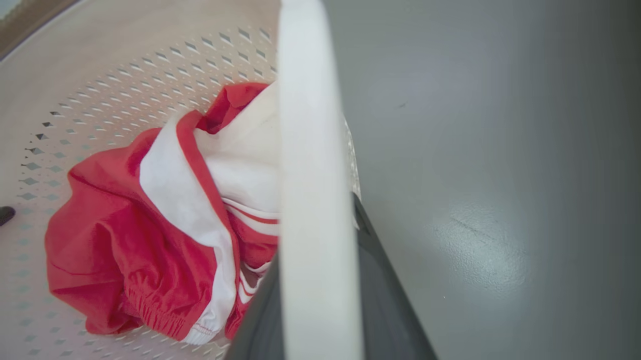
what depth is the surface at column 69, row 219 at
Give it in inches. Roughly is fine. 7
Ranking the surface at column 96, row 341 and the surface at column 134, row 183 by distance from the camera, which comes out farther? surface at column 96, row 341
depth of the surface at column 88, row 208
Give it in inches. Roughly is fine. 7
How far from the camera would you say the surface at column 230, row 174 is (inches)? Roughly is fine. 6
